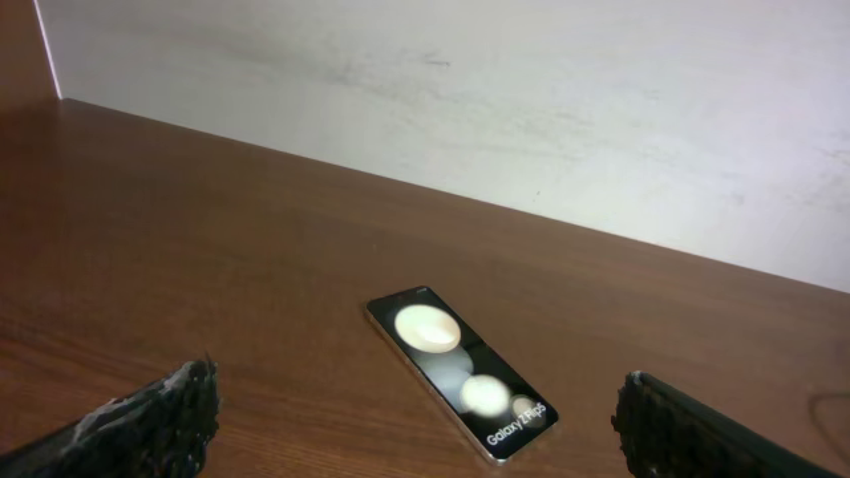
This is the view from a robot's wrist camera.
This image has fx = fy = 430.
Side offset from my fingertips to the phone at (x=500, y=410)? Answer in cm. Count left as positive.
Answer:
-5.3
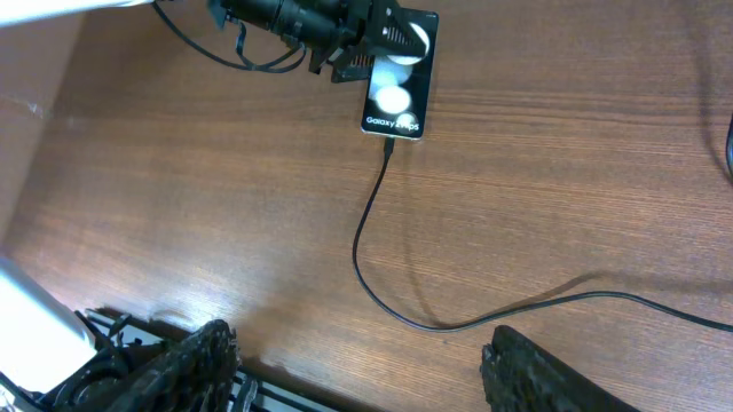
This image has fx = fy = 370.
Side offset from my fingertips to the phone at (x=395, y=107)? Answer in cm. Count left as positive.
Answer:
-3.5
